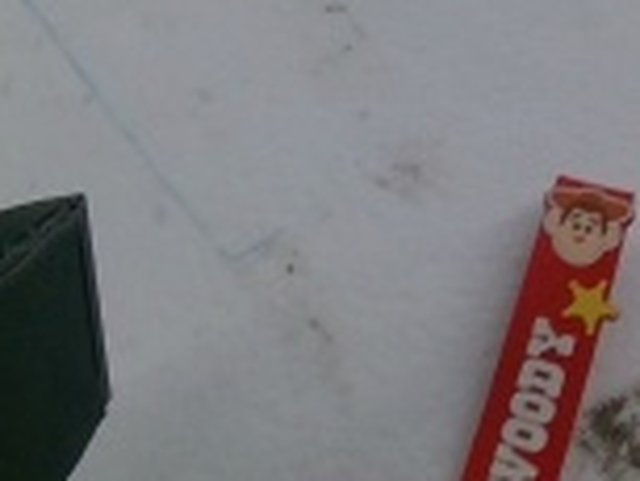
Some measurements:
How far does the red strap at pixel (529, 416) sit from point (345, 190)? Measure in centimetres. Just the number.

6.5

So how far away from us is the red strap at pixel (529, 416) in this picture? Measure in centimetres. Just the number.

16.0

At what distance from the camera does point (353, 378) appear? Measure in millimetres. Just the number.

175

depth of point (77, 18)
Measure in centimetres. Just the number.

23.3

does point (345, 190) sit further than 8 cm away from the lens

yep

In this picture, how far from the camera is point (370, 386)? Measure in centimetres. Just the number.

17.4

